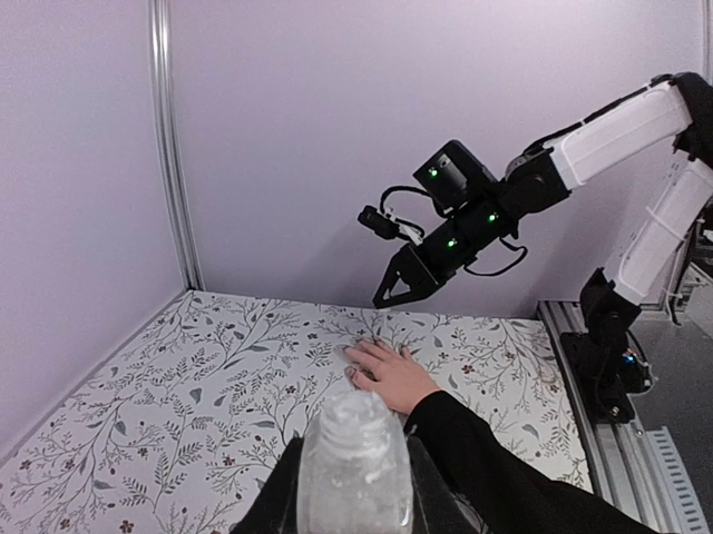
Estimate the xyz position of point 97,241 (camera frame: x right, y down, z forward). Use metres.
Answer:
(-0.431, -0.034, 0.541)

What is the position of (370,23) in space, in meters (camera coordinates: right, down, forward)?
(0.029, -0.395, 0.544)

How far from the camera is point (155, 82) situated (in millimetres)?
628

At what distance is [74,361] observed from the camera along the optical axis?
1.601 ft

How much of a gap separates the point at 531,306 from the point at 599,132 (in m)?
0.432

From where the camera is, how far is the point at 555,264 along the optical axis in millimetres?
646

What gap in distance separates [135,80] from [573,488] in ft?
2.932

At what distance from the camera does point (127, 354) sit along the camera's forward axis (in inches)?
21.71

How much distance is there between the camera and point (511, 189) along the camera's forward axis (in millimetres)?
382

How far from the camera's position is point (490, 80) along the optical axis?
546 millimetres

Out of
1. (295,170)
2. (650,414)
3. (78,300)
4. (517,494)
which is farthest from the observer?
(295,170)

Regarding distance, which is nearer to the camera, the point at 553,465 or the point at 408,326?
the point at 553,465

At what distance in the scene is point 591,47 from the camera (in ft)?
1.567

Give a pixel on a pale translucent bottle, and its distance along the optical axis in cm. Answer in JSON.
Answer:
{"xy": [354, 462], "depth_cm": 6.7}

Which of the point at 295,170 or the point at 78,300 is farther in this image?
the point at 295,170

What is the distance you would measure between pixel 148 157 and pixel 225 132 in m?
0.162

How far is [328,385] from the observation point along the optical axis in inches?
19.57

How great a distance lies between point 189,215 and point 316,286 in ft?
1.033
